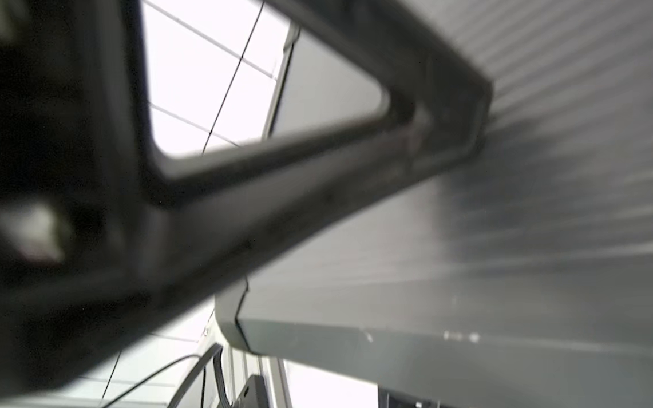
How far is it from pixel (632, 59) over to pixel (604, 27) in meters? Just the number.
0.009
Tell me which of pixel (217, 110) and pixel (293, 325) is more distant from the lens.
pixel (217, 110)
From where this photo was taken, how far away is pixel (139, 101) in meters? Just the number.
0.049
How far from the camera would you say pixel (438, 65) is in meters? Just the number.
0.063
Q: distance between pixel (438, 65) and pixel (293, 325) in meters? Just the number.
0.088
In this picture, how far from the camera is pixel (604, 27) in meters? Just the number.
0.057
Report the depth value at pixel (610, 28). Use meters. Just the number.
0.056
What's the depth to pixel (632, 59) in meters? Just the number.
0.051
